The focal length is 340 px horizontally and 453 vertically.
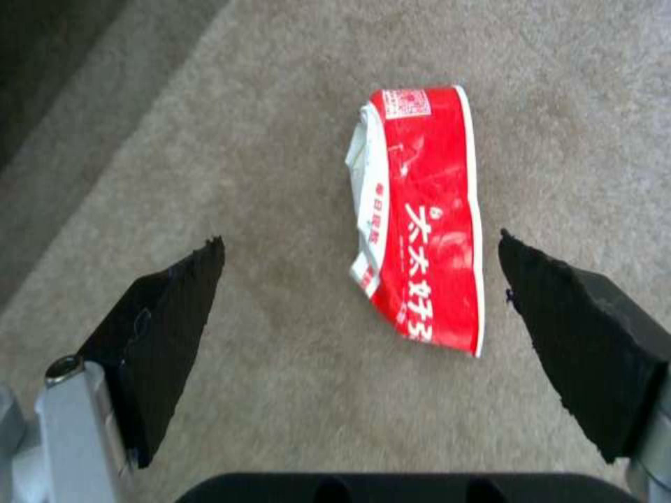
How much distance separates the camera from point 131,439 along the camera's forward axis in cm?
7.5

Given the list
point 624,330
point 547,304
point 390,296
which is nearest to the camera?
point 624,330

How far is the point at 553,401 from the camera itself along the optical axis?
23.4 cm

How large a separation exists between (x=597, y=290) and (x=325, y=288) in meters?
0.22

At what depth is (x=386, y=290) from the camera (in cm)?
23.5

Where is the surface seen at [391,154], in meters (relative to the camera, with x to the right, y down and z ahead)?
(0.041, -0.053, 0.256)

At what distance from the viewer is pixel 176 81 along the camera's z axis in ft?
1.18

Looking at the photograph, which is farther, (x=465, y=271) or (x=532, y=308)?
(x=465, y=271)

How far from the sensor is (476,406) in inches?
9.64

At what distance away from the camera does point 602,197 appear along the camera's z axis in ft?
0.81

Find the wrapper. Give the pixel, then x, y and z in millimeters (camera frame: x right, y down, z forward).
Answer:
[426, 223], at (69, -15, 258)

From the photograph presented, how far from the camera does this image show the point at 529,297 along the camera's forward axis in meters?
0.11

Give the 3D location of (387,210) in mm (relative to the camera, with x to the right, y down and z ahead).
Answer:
(35, -19, 231)

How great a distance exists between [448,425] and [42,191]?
0.45m

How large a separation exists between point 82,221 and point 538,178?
431mm

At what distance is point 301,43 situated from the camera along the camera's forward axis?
0.33m

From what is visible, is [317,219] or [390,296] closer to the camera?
[390,296]

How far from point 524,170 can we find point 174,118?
334 millimetres
